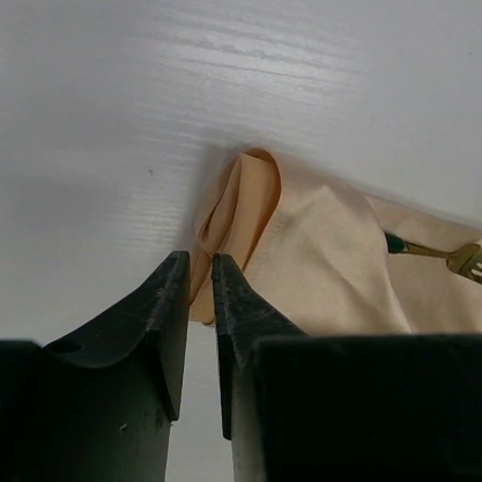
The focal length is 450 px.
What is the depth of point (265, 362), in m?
0.035
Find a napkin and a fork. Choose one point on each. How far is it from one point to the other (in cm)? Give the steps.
Napkin: pixel (303, 234), depth ≈ 21.3 cm
Fork: pixel (473, 261), depth ≈ 27.8 cm
Offset in the image plane ≈ 11.9 cm
Depth offset = 27.8 − 21.3 = 6.5 cm
Distance = √(offset in the image plane² + depth offset²) = √(11.9² + 6.5²) = 13.6 cm
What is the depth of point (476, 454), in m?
0.029
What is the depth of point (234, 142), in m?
0.214
